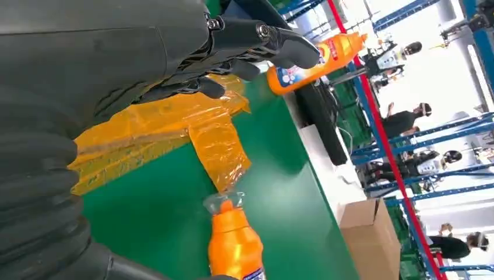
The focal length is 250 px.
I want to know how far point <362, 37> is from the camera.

approximately 58.9 centimetres

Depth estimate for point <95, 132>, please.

approximately 28.9 centimetres

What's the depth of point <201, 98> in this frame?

approximately 46.8 centimetres

